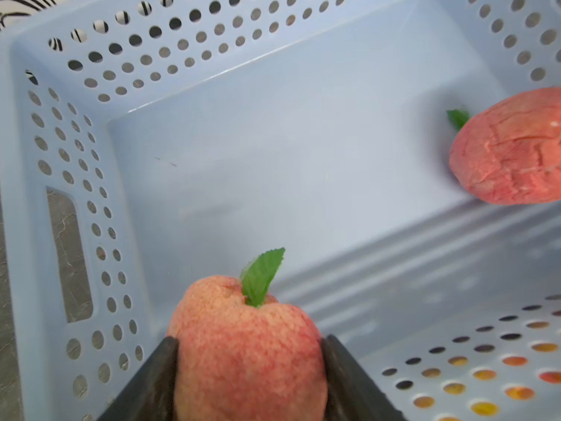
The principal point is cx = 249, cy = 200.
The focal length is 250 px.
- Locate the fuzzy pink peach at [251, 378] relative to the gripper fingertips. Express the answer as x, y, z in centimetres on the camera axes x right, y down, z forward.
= (0.1, -0.1, -1.9)
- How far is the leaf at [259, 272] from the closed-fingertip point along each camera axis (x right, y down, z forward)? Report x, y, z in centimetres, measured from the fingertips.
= (0.5, -2.2, 1.7)
